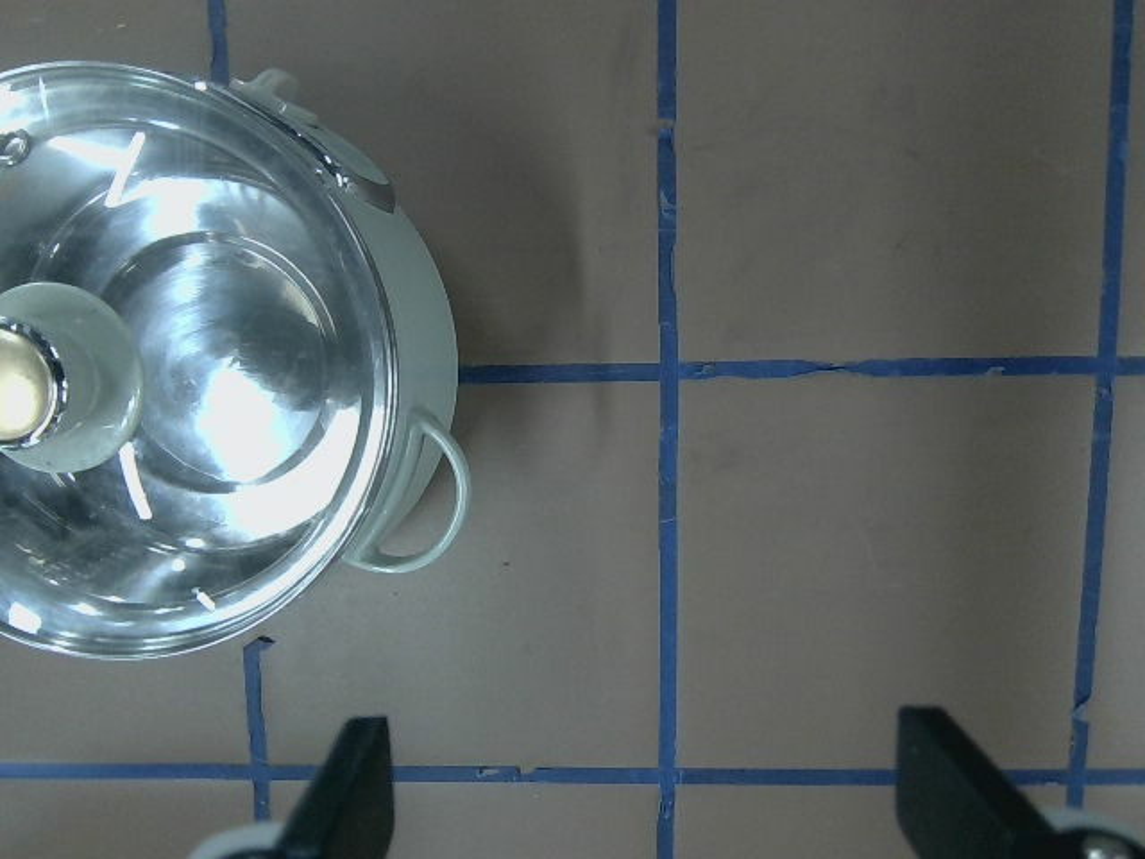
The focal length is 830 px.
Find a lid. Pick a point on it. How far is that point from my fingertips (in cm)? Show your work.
Where the fingertips would meet: at (639, 735), depth ≈ 16.0 cm
Lid: at (152, 195), depth ≈ 38.6 cm
Forward = object depth - fingertip depth = 38.6 - 16.0 = 22.6 cm
Right of the fingertips ≈ -21.2 cm
Down from the fingertips ≈ -16.7 cm
Straight-line distance = √(forward² + right² + down²) = √(22.6² + (-21.2)² + (-16.7)²) = 35.2 cm
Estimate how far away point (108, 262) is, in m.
0.404
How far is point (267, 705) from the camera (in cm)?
49.2
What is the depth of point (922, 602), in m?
0.468
